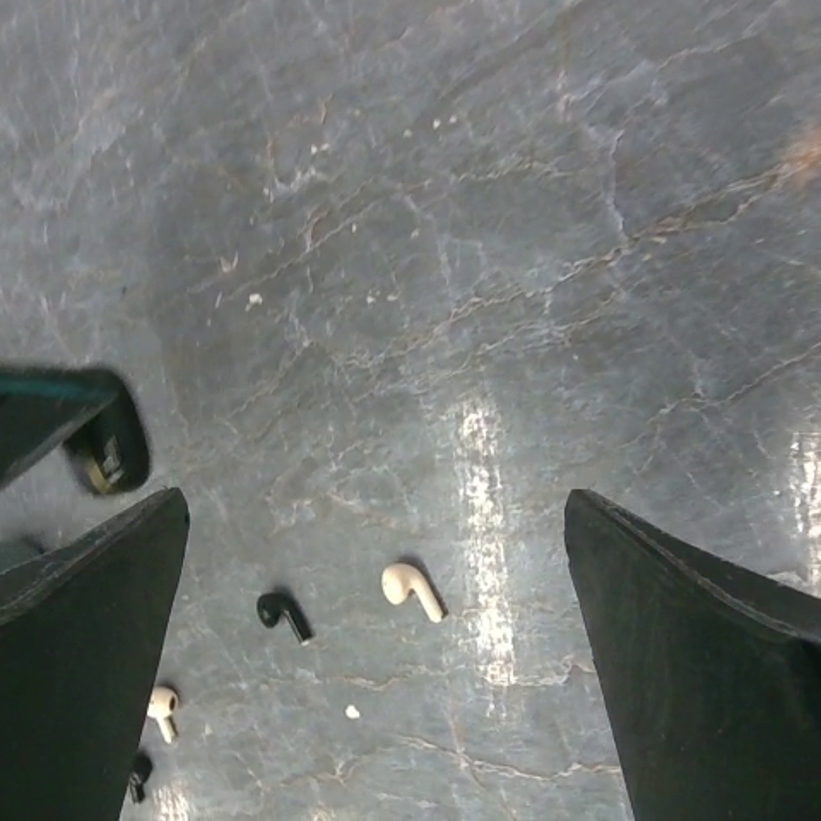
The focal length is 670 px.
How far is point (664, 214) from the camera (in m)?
0.236
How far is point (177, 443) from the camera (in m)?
0.357
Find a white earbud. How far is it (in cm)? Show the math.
Pixel: (404, 580)
Edges: (381, 575), (436, 599)
Apparent size = √((436 - 381)² + (599 - 575)²) = 60 px
Actual size ≈ 2.6 cm
Depth = focal length × actual size / apparent size = 670 × 2.6 / 60 = 29.0 cm
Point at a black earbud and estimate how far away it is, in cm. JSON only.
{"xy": [277, 606], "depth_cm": 32.3}
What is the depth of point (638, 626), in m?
0.107
